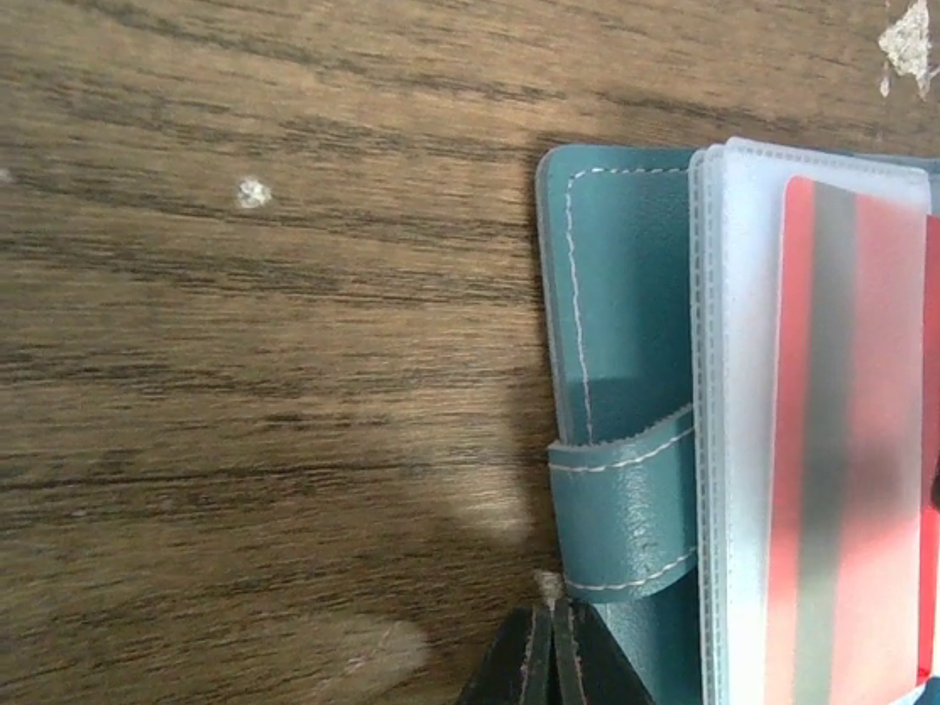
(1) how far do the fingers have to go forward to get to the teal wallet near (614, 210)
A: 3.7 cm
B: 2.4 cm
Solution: B
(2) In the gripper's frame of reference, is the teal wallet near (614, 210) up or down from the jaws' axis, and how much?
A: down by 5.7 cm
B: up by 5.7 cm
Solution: B
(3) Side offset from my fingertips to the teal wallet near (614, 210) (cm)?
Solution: right by 0.9 cm
